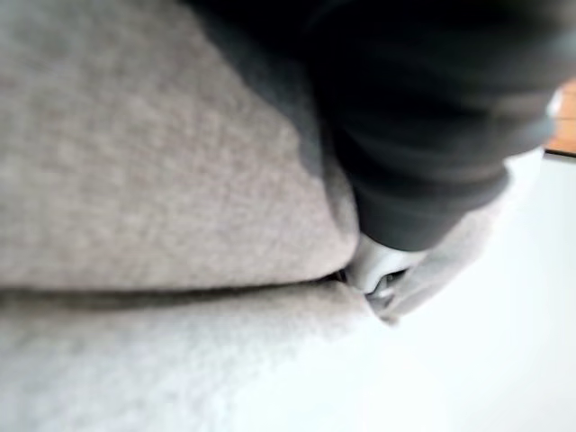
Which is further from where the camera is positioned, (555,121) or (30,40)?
(555,121)

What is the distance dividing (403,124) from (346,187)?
2.2 centimetres

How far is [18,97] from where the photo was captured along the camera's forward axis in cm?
3.9

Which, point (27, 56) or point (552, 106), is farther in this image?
point (552, 106)

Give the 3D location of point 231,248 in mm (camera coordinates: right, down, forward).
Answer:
(-16, 6, 68)

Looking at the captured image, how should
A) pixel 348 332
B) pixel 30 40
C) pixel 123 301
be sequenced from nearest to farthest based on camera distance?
pixel 30 40, pixel 123 301, pixel 348 332

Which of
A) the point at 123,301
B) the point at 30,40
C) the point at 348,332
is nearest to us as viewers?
the point at 30,40

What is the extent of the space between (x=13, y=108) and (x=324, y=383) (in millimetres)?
82

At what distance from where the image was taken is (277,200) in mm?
69

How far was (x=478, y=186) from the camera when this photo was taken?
0.067 metres

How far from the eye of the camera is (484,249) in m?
0.086

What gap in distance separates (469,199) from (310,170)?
4.0 cm

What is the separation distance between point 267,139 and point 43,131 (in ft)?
0.124

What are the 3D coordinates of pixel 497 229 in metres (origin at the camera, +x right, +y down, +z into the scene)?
(0.062, 0.002, 0.084)

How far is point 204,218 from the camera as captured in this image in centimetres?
6.0

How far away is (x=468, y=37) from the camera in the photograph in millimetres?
45

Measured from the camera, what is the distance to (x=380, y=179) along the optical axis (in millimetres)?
67

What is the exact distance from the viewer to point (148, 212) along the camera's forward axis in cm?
5.1

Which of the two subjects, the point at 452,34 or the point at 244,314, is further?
the point at 244,314

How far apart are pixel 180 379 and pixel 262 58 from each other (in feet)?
0.219

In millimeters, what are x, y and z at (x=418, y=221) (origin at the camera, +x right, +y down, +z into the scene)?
(33, -1, 73)

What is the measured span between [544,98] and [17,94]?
9.2cm

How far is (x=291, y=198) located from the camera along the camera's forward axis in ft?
0.231
